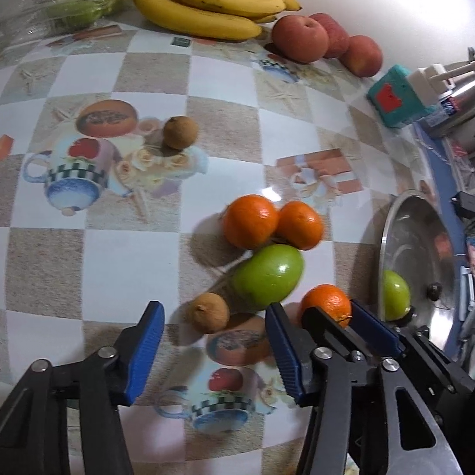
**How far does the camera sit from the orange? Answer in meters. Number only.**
0.14

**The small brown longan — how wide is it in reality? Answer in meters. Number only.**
0.02

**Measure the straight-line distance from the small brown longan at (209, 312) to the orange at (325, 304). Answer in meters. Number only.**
0.07

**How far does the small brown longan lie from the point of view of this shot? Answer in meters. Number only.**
0.14

